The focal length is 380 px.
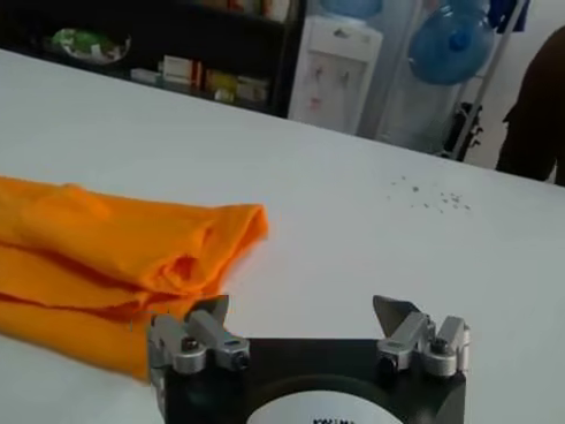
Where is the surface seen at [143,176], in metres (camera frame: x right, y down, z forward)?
(-0.155, -0.039, 0.424)

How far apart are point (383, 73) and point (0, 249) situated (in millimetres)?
1704

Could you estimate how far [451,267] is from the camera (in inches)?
15.07

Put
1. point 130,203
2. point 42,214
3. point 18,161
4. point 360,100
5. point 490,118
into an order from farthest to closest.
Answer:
point 490,118, point 360,100, point 18,161, point 130,203, point 42,214

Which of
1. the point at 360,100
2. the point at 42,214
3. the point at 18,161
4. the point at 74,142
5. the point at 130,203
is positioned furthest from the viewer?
the point at 360,100

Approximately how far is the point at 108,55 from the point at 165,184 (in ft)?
5.56

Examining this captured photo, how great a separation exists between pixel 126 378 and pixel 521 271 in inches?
15.33

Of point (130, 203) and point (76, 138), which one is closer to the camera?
point (130, 203)

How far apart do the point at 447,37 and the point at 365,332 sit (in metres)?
1.33

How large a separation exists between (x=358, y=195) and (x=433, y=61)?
112.1 centimetres

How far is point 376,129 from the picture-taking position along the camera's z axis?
186.0 cm

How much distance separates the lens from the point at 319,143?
1.964ft

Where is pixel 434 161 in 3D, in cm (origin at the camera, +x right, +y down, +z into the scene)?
(24.8, -8.1, 62.0)

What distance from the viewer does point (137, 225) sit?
341 mm

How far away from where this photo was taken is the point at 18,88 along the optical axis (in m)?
0.57

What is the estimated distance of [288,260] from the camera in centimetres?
34.7

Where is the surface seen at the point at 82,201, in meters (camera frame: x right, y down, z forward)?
(-0.183, -0.010, 0.348)

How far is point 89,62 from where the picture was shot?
175.5 centimetres

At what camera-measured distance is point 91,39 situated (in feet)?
5.70

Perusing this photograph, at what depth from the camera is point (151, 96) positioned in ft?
2.12

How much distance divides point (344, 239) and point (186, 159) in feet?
0.73

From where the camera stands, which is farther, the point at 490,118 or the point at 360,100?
the point at 490,118

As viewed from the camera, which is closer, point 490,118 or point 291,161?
point 291,161
